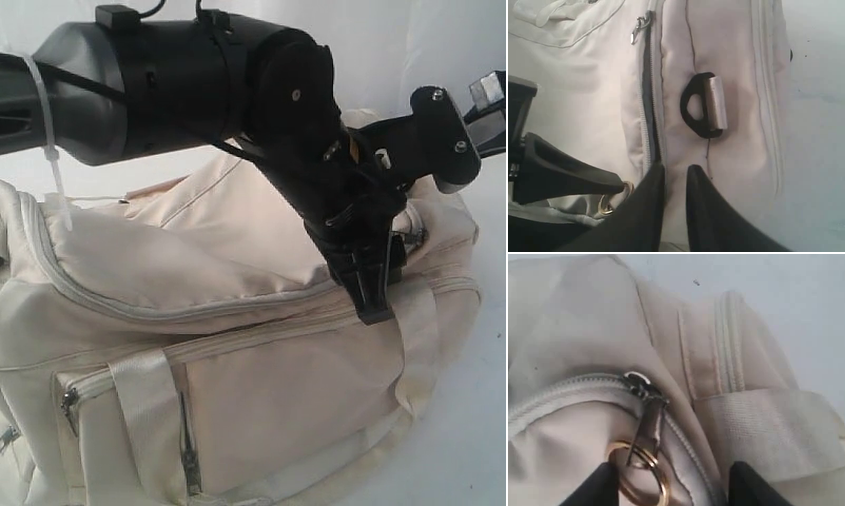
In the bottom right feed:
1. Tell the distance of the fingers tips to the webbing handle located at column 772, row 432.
The webbing handle located at column 772, row 432 is 4.6 cm away.
